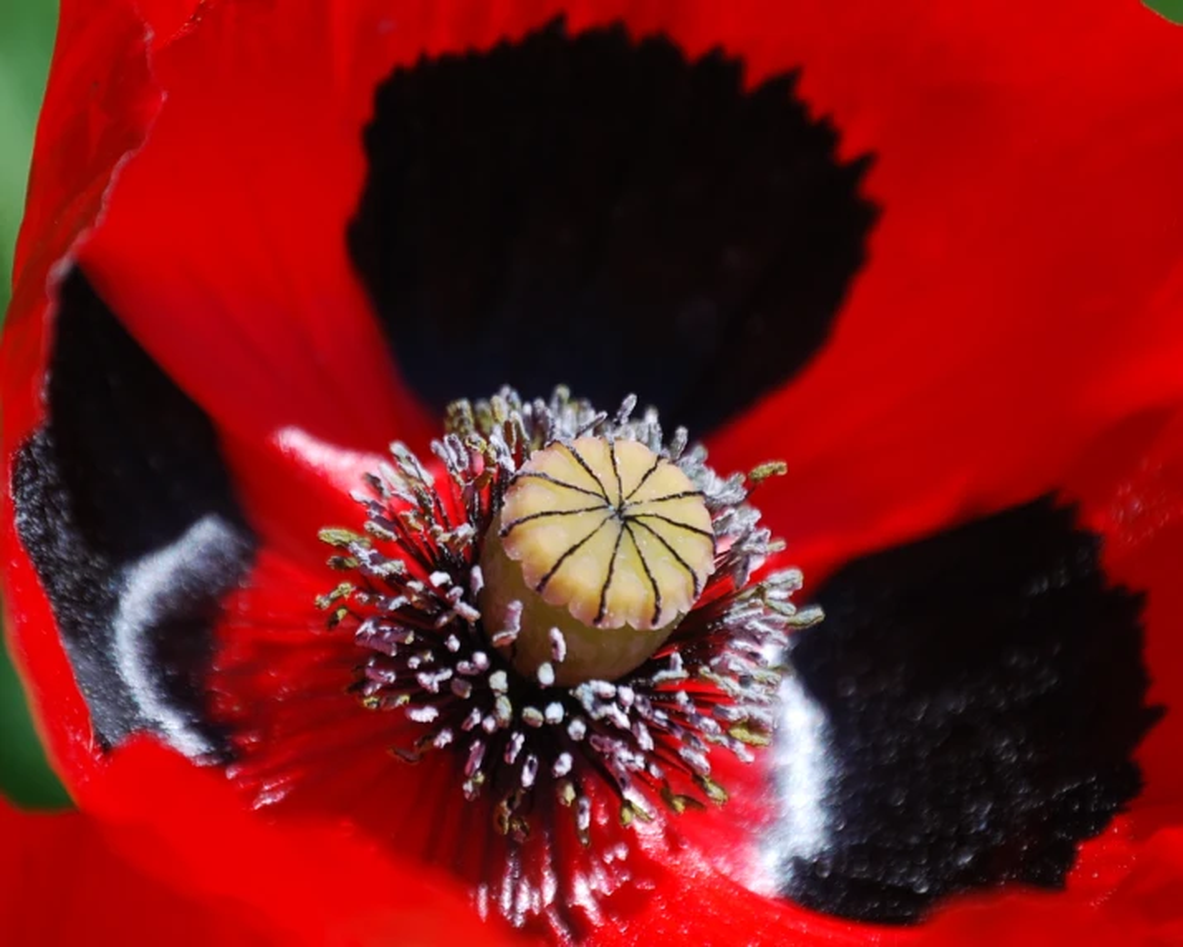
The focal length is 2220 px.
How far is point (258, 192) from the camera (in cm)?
12.6
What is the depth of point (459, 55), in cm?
13.1
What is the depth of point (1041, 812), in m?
0.12
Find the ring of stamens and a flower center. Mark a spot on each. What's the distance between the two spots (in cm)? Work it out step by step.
Ring of stamens: at (543, 709), depth ≈ 12.6 cm
Flower center: at (593, 560), depth ≈ 12.1 cm
Offset in the image plane ≈ 0.9 cm
Depth offset = 12.6 − 12.1 = 0.5 cm
Total distance = √(offset in the image plane² + depth offset²) = √(0.9² + 0.5²) = 1.0 cm
